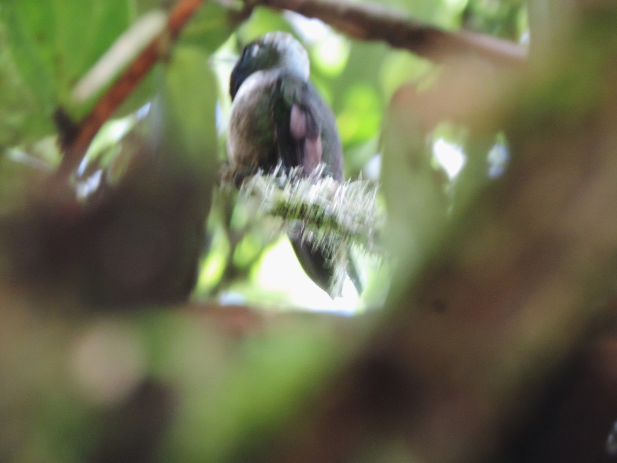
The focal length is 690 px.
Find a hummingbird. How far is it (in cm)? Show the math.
Position in the image: (284, 127)
Edge pixels: (258, 39), (330, 294)
Size in pixels = sqrt((330 - 258)^2 + (294 - 39)^2) = 265 px
Actual size: about 8.8 cm
Distance = focal length * actual size / size in pixels = 690 * 8.8 / 265 = 22.9 cm
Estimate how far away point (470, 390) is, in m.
0.201
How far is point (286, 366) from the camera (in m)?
0.203
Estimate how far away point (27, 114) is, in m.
0.229
